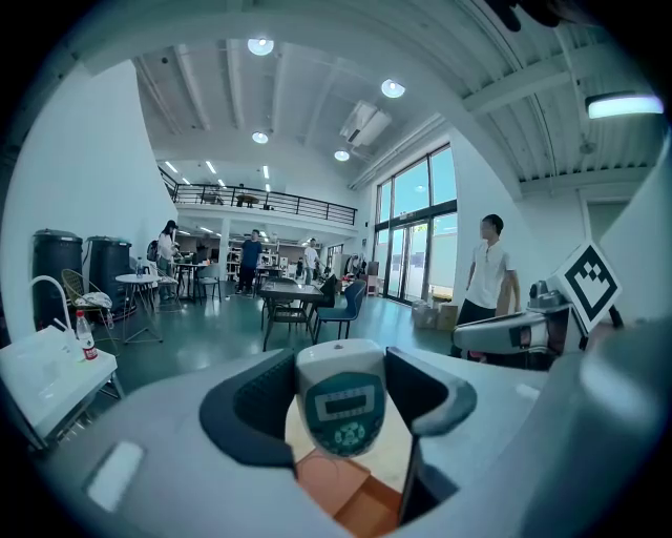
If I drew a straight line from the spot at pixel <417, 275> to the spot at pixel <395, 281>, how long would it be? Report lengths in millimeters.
836 millimeters
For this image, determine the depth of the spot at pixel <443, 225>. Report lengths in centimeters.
331.5 centimeters
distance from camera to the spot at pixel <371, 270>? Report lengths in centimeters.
537.5 centimeters
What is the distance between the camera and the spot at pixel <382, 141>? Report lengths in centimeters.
422.1 centimeters
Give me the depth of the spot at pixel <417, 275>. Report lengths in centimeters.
400.4 centimeters
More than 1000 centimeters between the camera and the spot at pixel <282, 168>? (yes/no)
no
